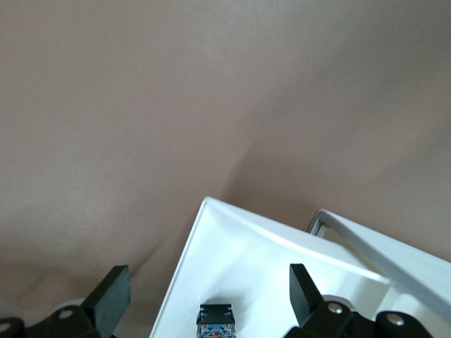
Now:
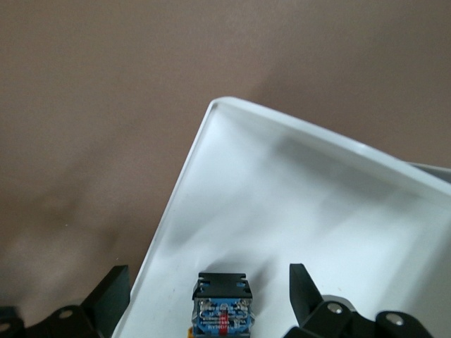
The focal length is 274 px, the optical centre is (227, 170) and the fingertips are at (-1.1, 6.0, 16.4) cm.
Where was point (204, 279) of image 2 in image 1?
[204, 310]
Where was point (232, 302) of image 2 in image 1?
[221, 326]
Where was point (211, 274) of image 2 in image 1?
[208, 306]
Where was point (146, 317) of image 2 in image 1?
[166, 334]
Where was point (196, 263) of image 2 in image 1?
[198, 298]
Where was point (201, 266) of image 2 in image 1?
[202, 300]
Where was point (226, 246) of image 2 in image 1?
[218, 287]
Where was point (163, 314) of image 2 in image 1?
[177, 332]
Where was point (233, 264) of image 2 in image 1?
[223, 298]
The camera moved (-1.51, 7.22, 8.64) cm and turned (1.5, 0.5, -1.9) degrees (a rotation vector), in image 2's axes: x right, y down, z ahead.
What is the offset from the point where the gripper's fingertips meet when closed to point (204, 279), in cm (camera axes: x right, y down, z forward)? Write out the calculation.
In image 1: (204, 310)
Lens distortion: small
Without the rotation = (204, 310) rotated by (-1.5, -0.5, 1.9) degrees = (196, 318)
Shift in y = 318 − 279 = 39 px
Pixels from centre = 318 − 170 = 148 px
Depth = (focal length × move down − pixels from centre × move ahead) / shift = (274 × 7.22 − 148 × 8.64) / 39 = (1978.28 − 1278.72) / 39 = 699.56 / 39 = 17.9 cm
Right of the camera = (x − centre x) × depth / focal length = (204 − 227) × 17.9 / 274 = -1.5 cm
Down from the camera = (y − centre y) × depth / focal length = (279 − 170) × 17.9 / 274 = 7.1 cm
Offset = (right, down, depth) − fingertips = (-1.5, 7.1, 17.9) − (-1.1, 6.0, 16.4) = (-0.4, 1.1, 1.5) cm
If I closed now, would that point be between the fingertips? maybe
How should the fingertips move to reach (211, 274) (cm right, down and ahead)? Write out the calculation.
In image 1: (208, 306)
Lens distortion: small
Without the rotation = (208, 306) rotated by (-1.5, -0.5, 1.9) degrees = (201, 314)
Shift in y = 314 − 274 = 40 px
Pixels from centre = 314 − 170 = 144 px
Depth = (focal length × move down − pixels from centre × move ahead) / shift = (274 × 7.22 − 144 × 8.64) / 40 = (1978.28 − 1244.16) / 40 = 734.12 / 40 = 18.4 cm
Right of the camera = (x − centre x) × depth / focal length = (211 − 227) × 18.4 / 274 = -1.1 cm
Down from the camera = (y − centre y) × depth / focal length = (274 − 170) × 18.4 / 274 = 7.0 cm
Offset = (right, down, depth) − fingertips = (-1.1, 7.0, 18.4) − (-1.1, 6.0, 16.4) = (0.0, 1.0, 2.0) cm
If I closed now, would that point be between the fingertips? no
